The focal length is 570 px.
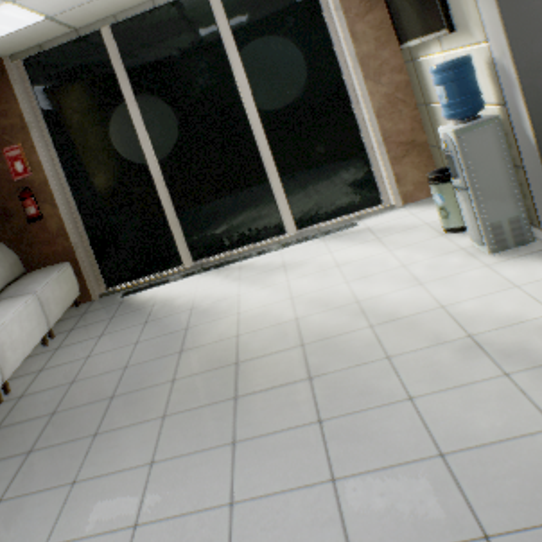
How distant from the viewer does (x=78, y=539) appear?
9.88ft

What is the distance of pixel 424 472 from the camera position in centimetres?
285

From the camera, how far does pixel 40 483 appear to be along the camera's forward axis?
359cm

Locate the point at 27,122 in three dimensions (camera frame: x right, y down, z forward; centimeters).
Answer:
(-304, -185, 662)

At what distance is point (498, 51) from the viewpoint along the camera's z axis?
426 centimetres

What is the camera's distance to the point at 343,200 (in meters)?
7.30

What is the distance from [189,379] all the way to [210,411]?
58 cm

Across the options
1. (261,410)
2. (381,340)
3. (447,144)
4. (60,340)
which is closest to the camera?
(261,410)

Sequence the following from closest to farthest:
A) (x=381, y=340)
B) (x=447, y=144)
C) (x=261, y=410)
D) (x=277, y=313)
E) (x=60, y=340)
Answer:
1. (x=261, y=410)
2. (x=381, y=340)
3. (x=447, y=144)
4. (x=277, y=313)
5. (x=60, y=340)

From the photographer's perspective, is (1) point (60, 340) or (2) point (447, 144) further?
(1) point (60, 340)

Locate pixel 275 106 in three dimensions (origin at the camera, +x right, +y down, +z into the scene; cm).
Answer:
(4, -204, 692)

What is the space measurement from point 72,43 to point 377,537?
20.5ft

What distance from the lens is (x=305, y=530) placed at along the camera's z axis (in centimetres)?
270

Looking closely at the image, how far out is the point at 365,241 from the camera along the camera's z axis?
20.6 feet

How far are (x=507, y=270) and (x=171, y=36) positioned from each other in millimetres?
4503

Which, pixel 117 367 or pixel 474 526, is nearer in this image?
pixel 474 526

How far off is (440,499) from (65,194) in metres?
5.84

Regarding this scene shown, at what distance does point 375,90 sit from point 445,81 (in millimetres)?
2289

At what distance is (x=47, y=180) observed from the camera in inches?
271

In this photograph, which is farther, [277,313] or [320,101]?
[320,101]

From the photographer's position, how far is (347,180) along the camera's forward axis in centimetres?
723

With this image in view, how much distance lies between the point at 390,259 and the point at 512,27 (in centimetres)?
222

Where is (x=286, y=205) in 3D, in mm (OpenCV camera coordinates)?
(153, -854, 7227)
